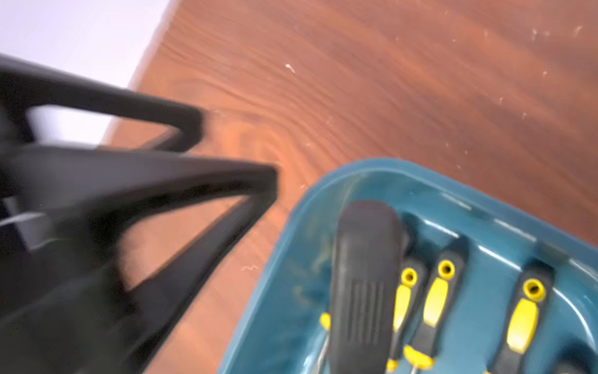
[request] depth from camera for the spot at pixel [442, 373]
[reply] About 19.1 centimeters.
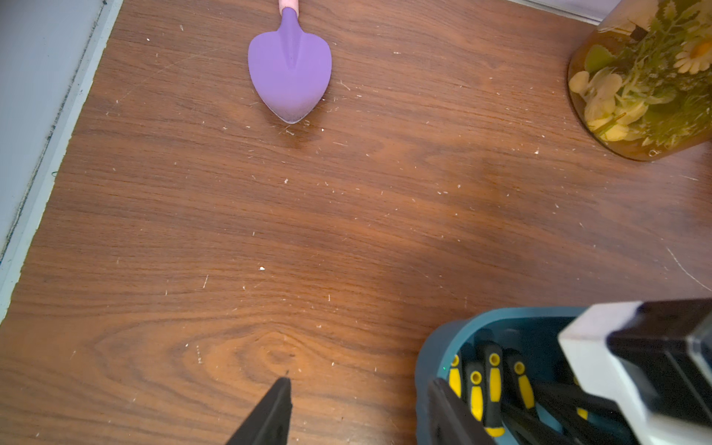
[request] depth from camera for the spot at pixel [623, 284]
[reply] About 23.4 centimeters.
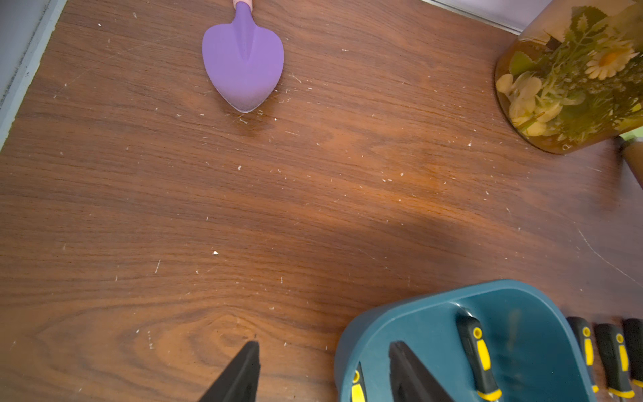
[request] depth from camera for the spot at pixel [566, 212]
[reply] About 26.0 centimeters.
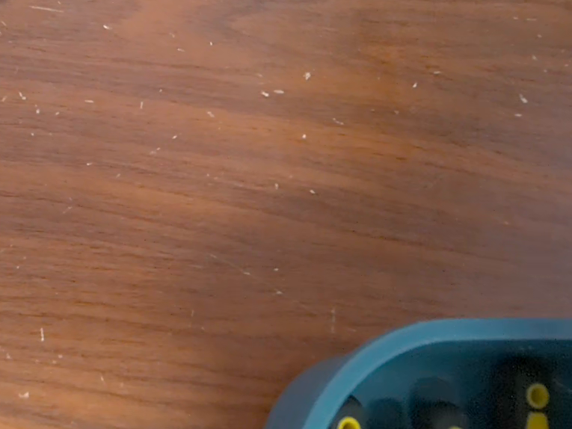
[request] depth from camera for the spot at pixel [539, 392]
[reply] About 20.6 centimeters.
